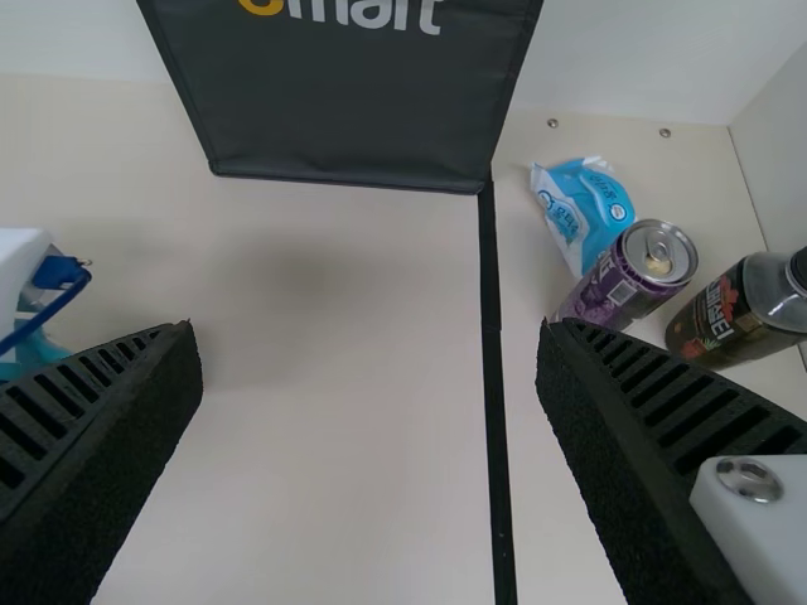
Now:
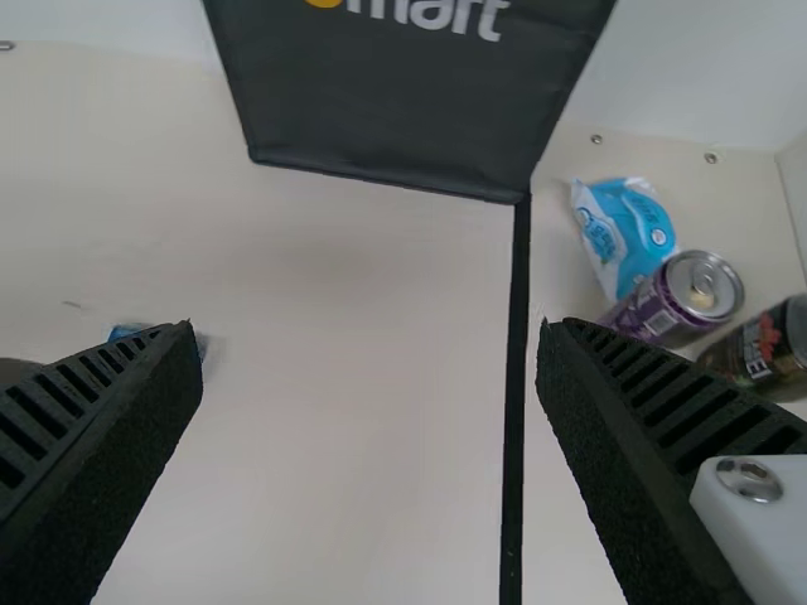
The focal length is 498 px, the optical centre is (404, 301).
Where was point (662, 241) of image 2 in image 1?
[621, 215]
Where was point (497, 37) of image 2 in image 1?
[438, 30]
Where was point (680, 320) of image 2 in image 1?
[639, 288]
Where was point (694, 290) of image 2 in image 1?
[649, 258]
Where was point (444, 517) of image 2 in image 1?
[433, 505]
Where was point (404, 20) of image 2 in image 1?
[345, 21]
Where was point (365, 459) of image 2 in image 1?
[349, 456]
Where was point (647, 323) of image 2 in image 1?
[610, 295]
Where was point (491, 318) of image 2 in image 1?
[463, 306]
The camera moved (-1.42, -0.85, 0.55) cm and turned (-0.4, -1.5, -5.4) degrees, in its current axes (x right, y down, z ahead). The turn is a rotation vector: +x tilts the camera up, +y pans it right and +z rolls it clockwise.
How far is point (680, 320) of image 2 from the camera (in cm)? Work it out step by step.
Same point in image 1: (639, 288)
Lens distortion: small
Without the rotation = (639, 288) rotated by (0.4, 1.5, 5.4) degrees = (655, 307)
Disparity in x = 655 - 680 = -25 px
Pixels from centre = 655 - 404 = 251 px
Depth = (focal length * move right - pixels from centre * move ahead) / disparity = (498 * (-1.42) - 251 * 0.55) / (-25) = (-707.16 - 138.05) / (-25) = -845.21 / (-25) = 33.8 cm
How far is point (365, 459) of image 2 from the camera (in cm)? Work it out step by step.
Same point in image 1: (349, 456)
Lens distortion: small
Without the rotation = (349, 456) rotated by (0.4, 1.5, 5.4) degrees = (348, 447)
Disparity in x = 348 - 365 = -17 px
Pixels from centre = 348 - 404 = -56 px
Depth = (focal length * move right - pixels from centre * move ahead) / disparity = (498 * (-1.42) - (-56) * 0.55) / (-17) = (-707.16 - (-30.8)) / (-17) = -676.36 / (-17) = 39.8 cm
